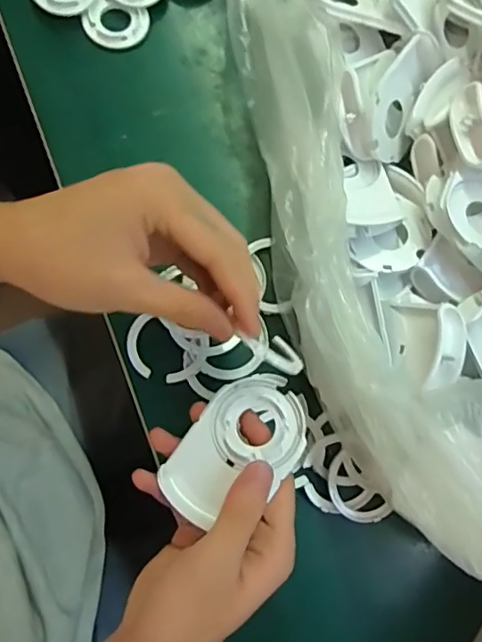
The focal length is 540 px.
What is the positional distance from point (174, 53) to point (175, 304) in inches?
9.10

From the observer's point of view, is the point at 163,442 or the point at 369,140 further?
the point at 369,140

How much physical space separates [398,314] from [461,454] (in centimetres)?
10.0

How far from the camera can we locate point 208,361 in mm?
347

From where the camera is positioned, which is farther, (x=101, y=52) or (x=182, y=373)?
(x=101, y=52)

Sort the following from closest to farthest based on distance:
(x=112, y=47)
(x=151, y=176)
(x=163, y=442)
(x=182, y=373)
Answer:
(x=151, y=176) < (x=163, y=442) < (x=182, y=373) < (x=112, y=47)

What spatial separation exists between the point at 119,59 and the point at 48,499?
34.3 cm

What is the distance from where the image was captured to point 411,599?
1.191ft

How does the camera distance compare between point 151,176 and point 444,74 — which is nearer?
point 151,176

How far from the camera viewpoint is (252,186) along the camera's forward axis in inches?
15.09

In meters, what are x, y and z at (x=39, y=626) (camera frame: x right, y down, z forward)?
(-0.153, 0.234, 0.409)

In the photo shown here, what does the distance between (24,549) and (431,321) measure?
1.159ft

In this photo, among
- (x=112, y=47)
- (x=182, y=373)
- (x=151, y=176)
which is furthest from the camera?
(x=112, y=47)

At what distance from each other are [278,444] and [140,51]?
0.969 ft

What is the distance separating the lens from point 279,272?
1.184 ft

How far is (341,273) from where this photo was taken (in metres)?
0.298

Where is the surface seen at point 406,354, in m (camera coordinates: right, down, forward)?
(0.099, 0.020, 0.312)

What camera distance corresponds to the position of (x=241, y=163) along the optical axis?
0.388 meters

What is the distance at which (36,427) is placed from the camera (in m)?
0.481

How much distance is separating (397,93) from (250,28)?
10.5 cm

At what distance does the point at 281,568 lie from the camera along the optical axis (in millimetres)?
268

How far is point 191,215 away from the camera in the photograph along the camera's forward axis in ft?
0.807

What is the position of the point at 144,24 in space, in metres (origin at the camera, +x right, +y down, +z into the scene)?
(-0.066, -0.208, 0.405)
